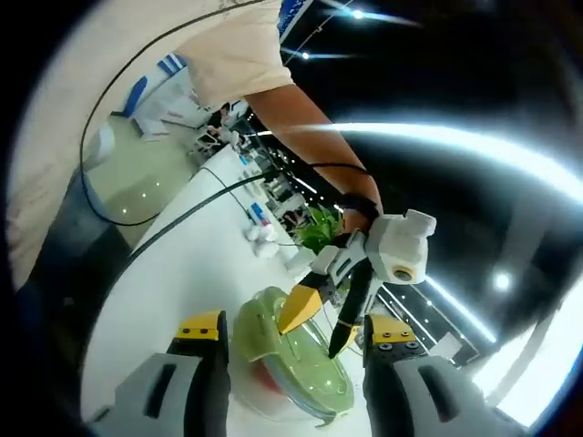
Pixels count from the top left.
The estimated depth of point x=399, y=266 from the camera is 0.18 m.
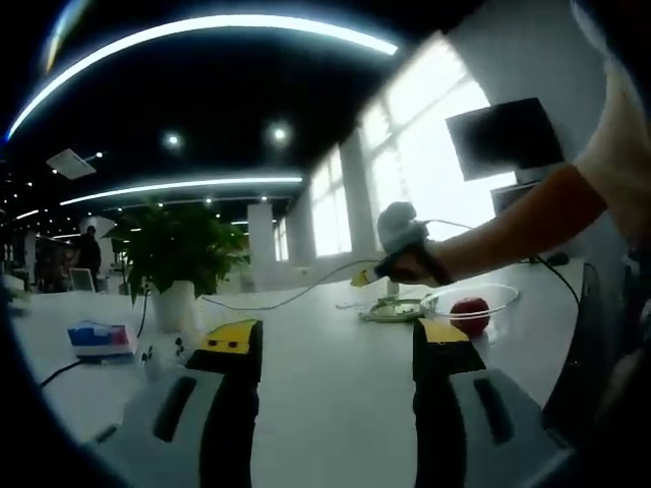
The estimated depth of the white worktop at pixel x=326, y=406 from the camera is 0.16 m.
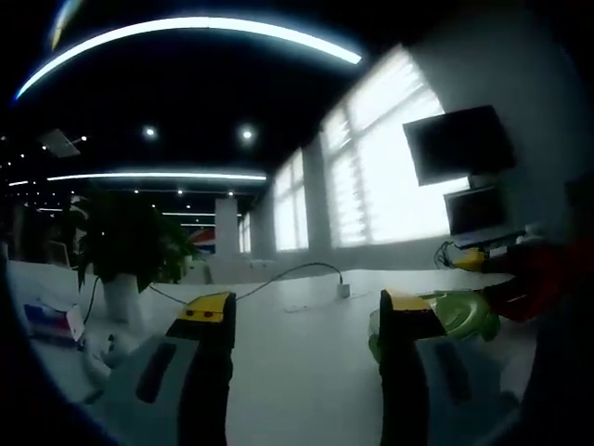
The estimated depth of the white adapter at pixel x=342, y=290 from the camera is 0.61 m.
